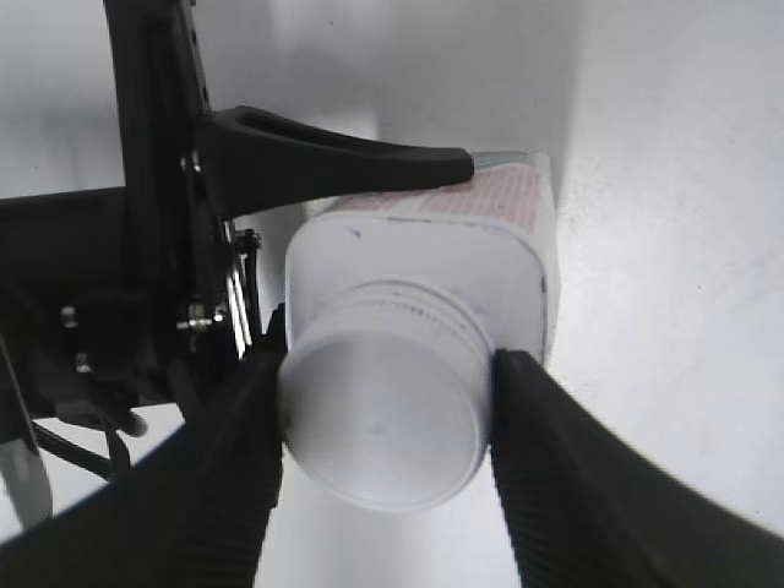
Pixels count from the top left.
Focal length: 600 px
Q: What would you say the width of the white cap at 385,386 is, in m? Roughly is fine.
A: Looks like 0.04m.
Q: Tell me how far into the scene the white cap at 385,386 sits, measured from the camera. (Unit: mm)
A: Depth: 101mm.
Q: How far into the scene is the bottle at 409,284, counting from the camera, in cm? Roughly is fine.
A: Approximately 11cm.
